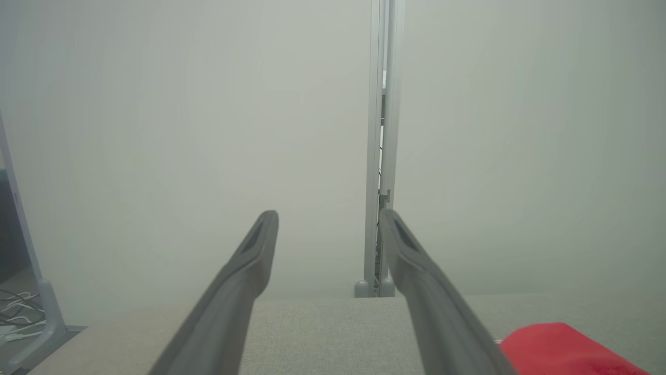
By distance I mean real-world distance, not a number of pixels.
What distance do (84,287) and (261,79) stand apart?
799mm

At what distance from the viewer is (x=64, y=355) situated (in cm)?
32.5

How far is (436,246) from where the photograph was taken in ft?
2.350

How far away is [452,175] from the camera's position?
0.668 metres

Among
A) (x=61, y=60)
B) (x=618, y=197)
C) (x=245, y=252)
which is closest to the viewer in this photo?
(x=245, y=252)

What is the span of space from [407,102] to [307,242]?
0.444 meters

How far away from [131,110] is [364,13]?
60.8 cm

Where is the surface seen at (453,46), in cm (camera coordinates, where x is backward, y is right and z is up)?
(-59.3, 28.6, 36.5)

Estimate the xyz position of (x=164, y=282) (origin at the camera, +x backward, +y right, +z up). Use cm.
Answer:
(-72.2, -48.7, -23.9)

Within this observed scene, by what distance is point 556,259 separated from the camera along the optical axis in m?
0.725

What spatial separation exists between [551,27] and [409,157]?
1.496ft

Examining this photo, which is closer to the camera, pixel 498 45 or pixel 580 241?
pixel 498 45

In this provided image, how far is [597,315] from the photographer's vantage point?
388 mm

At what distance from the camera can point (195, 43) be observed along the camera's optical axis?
0.580m

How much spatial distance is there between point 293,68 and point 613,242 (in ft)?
3.378

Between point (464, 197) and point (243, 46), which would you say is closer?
point (243, 46)

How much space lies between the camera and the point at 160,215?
676mm

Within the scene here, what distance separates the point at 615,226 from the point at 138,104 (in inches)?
52.81

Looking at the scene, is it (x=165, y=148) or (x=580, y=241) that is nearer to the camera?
(x=165, y=148)

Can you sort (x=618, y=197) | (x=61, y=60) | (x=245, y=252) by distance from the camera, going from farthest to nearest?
(x=618, y=197) → (x=61, y=60) → (x=245, y=252)

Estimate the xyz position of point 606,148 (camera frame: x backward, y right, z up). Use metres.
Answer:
(-0.647, 0.737, 0.138)

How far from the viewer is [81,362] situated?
1.020 ft

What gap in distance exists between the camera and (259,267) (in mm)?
78
